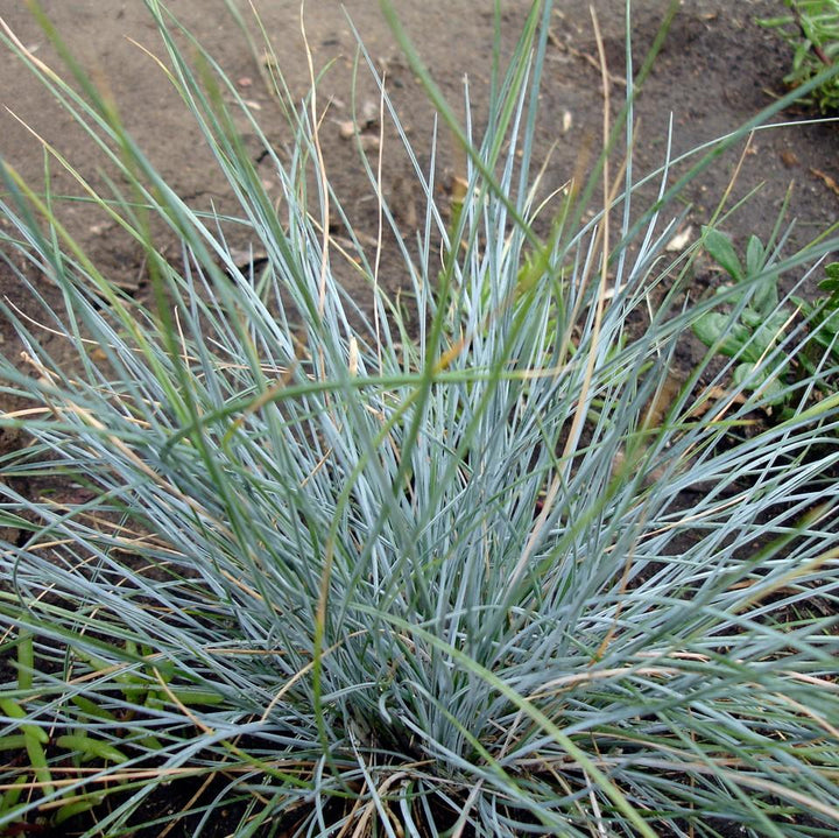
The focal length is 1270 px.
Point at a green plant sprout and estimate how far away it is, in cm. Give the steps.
Location: (747, 316)
Endpoints: (721, 232), (768, 402)
Apparent size = √((768 − 721)² + (402 − 232)²) = 176 px
Real size ≈ 7.7 cm
Distance from the camera = focal length × real size / apparent size = 1270 × 7.7 / 176 = 55.6 cm
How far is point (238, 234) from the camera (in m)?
0.69
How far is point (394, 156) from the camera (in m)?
0.73
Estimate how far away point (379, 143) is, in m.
0.73
